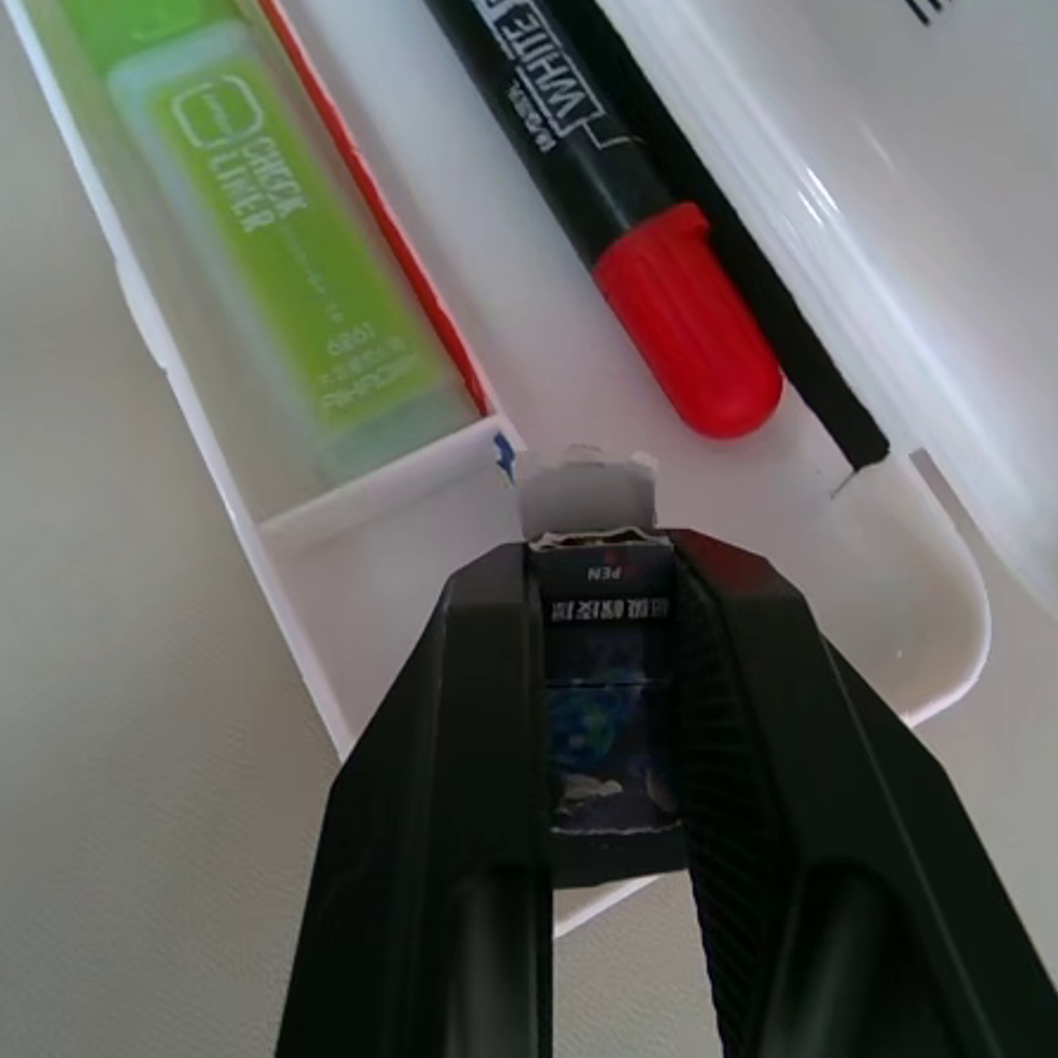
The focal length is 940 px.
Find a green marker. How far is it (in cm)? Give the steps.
Pixel: (368, 380)
Edge pixels: (177, 217), (305, 141)
Apparent span = √((305 - 177)² + (217 - 141)²) = 149 px
True span ≈ 2.1 cm
Depth = focal length · true span / apparent span = 940 · 2.1 / 149 = 13.2 cm
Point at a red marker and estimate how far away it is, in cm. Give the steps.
Pixel: (641, 240)
Edge pixels: (540, 191), (632, 136)
Apparent span = √((632 - 540)² + (191 - 136)²) = 107 px
True span ≈ 1.5 cm
Depth = focal length · true span / apparent span = 940 · 1.5 / 107 = 13.2 cm
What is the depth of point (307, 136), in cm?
13.1
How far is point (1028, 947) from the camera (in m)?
0.057
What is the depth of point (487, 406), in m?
0.126
